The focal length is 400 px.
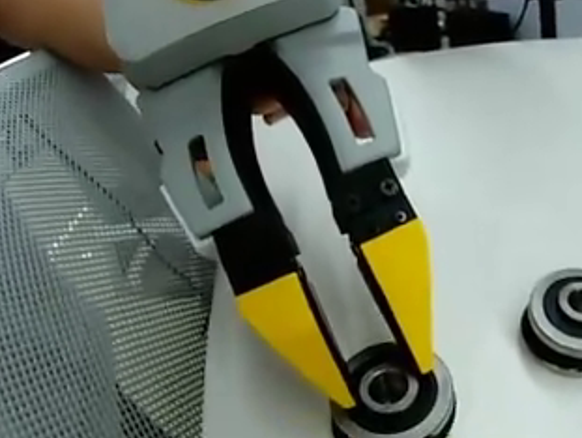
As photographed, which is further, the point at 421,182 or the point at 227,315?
the point at 421,182

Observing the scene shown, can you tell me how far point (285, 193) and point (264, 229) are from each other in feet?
0.513

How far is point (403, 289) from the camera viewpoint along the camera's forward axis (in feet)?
0.370

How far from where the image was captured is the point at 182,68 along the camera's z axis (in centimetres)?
11.5

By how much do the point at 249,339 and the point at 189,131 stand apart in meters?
0.099

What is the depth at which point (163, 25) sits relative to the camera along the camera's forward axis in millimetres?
93

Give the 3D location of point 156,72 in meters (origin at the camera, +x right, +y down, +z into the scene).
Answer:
(-0.042, -0.043, 0.109)

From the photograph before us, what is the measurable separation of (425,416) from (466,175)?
169 mm

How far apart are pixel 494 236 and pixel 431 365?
0.097m

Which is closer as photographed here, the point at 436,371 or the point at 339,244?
the point at 436,371

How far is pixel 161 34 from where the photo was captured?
0.310 ft

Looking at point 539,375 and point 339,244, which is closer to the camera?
point 539,375

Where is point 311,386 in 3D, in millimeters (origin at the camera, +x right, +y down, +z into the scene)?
(6, 65, 146)

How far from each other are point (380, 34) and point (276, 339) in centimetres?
349.5

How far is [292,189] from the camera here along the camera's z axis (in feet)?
0.907

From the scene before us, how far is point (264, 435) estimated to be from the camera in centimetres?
13.5

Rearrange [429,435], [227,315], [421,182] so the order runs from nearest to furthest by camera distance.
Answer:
[429,435]
[227,315]
[421,182]

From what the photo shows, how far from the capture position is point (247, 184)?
12.5cm

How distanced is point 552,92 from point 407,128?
160mm

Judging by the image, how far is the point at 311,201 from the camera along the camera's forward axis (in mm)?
256

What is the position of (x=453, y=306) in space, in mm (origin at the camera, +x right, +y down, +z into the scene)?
(68, 37, 154)

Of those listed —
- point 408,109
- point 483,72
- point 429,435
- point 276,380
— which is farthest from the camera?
point 483,72

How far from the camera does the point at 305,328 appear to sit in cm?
11.2
